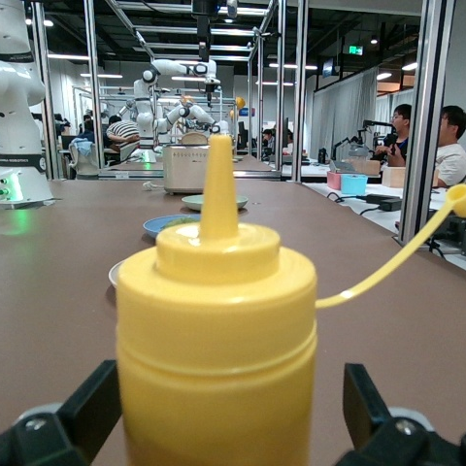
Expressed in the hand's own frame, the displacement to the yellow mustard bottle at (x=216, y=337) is 0.1 centimetres left, 4.1 centimetres up and 6.4 centimetres back.
